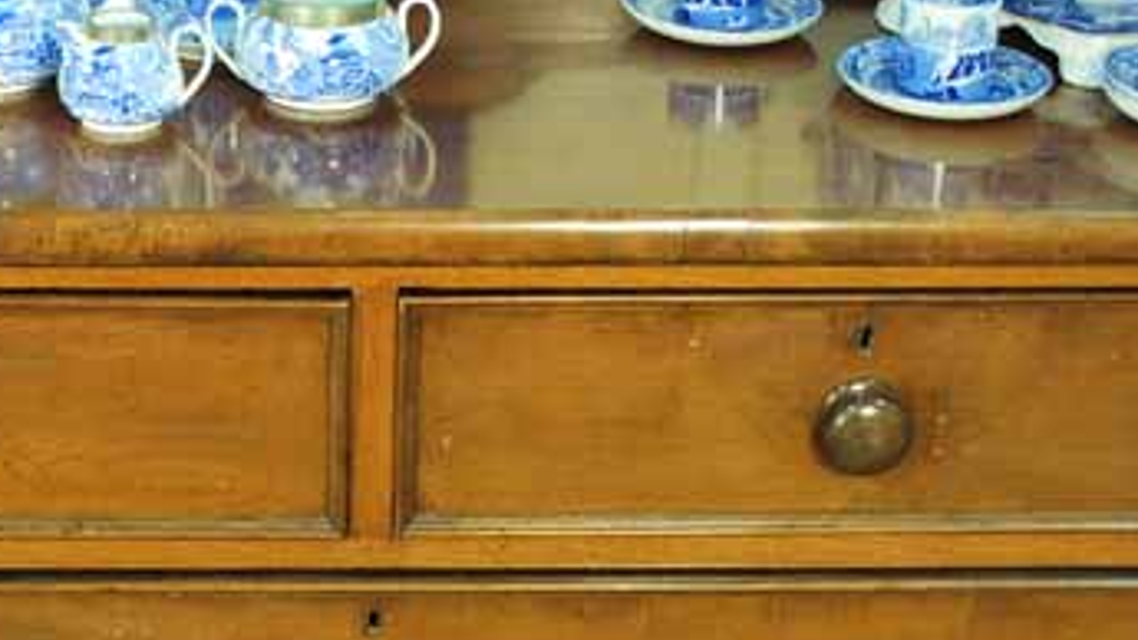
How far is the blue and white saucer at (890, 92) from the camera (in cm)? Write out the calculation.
Opposite edges: (834, 65), (1056, 86)
True size ~ 14.2 cm
Size in pixels = sqrt((1056 - 834)**2 + (86 - 65)**2) = 223 px
Focal length ~ 2840 px
Depth = focal length * true size / size in pixels = 2840 * 14.2 / 223 = 180.8 cm
